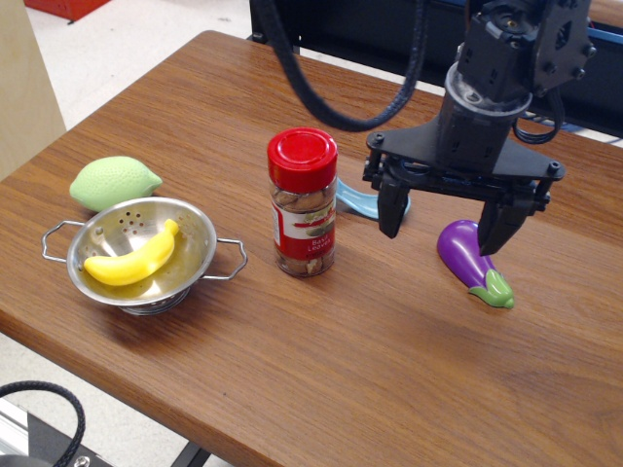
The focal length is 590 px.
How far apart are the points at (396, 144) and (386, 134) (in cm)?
0.8
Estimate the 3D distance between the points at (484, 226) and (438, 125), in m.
0.072
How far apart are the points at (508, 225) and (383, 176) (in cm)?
7.5
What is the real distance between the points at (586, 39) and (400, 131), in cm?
10.1
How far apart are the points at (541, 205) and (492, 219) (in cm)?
2.8
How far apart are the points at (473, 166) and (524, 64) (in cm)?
6.4
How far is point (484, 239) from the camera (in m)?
0.347
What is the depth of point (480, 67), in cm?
25.7
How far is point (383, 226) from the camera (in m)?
0.346
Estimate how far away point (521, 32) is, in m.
0.240
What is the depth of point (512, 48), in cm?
23.8
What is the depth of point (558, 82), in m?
0.259
